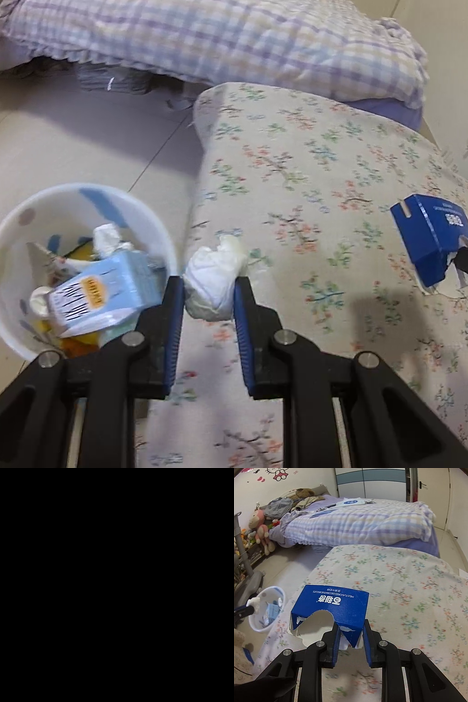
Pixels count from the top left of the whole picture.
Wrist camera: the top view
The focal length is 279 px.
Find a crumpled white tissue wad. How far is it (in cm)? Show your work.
Location: (215, 282)
Endpoints: (184, 269), (235, 282)
Apparent size = √((235 − 184)² + (282 − 269)²) = 53 px
Actual size ≈ 2.3 cm
Depth = focal length × actual size ÷ apparent size = 279 × 2.3 ÷ 53 = 12.1 cm
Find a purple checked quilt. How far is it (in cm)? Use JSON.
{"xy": [220, 22], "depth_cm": 45.5}
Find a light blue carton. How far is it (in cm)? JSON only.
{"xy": [102, 294], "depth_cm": 21.7}
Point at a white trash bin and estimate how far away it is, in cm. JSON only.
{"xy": [2, 294], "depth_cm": 20.3}
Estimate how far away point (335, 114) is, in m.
0.393
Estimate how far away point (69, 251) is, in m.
0.328
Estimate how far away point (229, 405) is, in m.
0.165
